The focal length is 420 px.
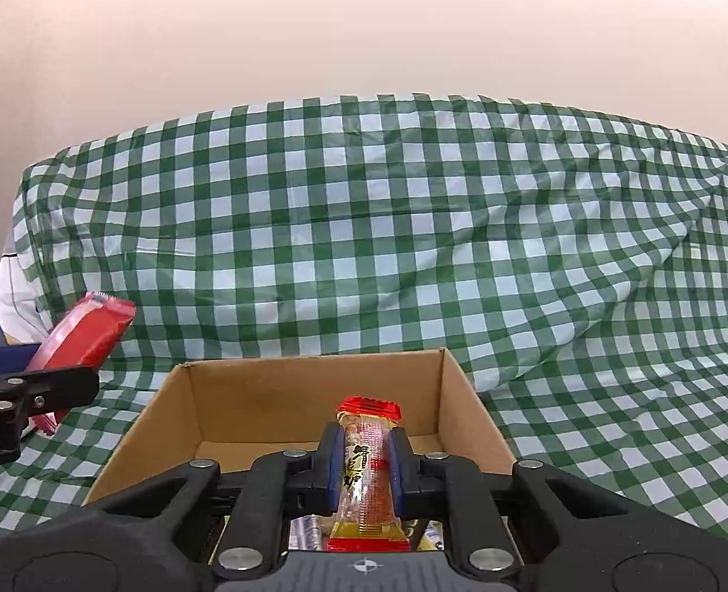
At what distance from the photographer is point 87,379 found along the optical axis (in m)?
0.16

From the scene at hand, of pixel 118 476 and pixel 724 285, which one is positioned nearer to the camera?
pixel 118 476

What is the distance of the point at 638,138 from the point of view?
2.199 feet

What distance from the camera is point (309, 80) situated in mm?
734

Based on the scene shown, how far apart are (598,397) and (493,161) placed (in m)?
0.40

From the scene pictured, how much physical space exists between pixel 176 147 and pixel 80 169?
0.20 metres

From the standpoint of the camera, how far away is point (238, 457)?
412 mm

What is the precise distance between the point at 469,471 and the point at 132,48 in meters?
0.98

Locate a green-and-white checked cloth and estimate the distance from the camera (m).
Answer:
(570, 317), 0.548 m

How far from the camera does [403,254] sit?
0.64 meters

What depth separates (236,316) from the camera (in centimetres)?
60.7

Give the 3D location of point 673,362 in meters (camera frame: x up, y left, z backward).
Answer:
(-0.101, -0.537, -0.589)

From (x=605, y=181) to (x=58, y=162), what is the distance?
985mm

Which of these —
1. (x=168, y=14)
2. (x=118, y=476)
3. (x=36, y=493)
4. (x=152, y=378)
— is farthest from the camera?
(x=168, y=14)

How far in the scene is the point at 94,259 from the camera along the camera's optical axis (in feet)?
1.92

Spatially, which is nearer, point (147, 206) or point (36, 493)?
point (36, 493)

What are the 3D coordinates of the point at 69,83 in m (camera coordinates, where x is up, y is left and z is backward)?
(0.496, 0.653, -0.695)

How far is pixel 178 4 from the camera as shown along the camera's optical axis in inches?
26.62
